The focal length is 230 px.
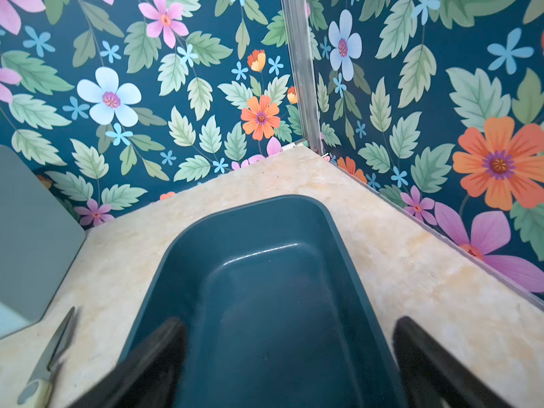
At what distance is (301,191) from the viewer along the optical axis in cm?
37.7

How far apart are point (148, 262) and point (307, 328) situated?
23.1cm

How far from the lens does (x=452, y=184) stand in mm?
270

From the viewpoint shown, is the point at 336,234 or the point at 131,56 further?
the point at 131,56

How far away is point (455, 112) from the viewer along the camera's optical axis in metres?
0.238

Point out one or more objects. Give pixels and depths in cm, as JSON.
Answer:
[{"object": "cream shears", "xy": [48, 353], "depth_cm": 23.9}, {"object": "storage box", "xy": [257, 268], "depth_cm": 26.7}]

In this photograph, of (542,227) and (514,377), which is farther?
(542,227)

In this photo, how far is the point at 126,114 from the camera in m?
0.402

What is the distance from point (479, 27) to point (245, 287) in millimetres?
313

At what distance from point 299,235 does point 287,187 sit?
5.20 inches

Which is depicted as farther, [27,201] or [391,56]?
[27,201]

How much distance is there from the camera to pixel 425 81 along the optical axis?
0.254 metres

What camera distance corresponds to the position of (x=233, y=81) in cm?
44.0

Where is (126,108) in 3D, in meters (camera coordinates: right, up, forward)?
(-0.252, 0.155, 0.398)

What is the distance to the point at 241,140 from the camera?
49.5 cm

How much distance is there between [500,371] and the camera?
155 millimetres

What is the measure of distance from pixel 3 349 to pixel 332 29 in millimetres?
578

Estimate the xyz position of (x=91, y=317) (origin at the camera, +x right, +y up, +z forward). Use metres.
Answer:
(-0.206, -0.120, 0.265)
